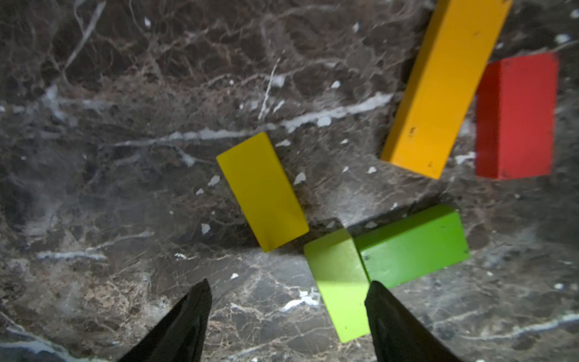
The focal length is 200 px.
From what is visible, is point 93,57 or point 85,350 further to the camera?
point 85,350

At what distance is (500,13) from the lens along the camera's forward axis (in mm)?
100

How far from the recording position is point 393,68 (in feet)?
0.389

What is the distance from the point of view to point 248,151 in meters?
0.112

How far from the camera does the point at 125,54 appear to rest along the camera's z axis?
11.9cm

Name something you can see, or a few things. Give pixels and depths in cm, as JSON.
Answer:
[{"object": "yellow block", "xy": [262, 190], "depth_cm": 11.5}, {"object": "dark green block", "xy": [413, 248], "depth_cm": 11.8}, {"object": "light green block", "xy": [339, 282], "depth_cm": 12.2}]

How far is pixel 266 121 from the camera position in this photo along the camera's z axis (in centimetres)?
12.4

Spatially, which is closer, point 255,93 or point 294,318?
point 255,93

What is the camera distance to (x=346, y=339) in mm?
127

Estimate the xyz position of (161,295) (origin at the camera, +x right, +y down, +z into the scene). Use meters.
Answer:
(-0.085, 0.078, 0.141)

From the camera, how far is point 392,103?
0.121 m

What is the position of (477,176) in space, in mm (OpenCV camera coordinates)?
(121, 1, 127)

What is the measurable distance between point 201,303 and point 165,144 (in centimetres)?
8.9

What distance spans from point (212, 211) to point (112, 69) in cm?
9.9

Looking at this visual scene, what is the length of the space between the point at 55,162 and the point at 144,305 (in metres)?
0.106

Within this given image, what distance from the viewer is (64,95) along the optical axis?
12.3 centimetres

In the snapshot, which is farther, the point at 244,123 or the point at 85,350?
the point at 85,350

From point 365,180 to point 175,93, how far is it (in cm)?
12.6
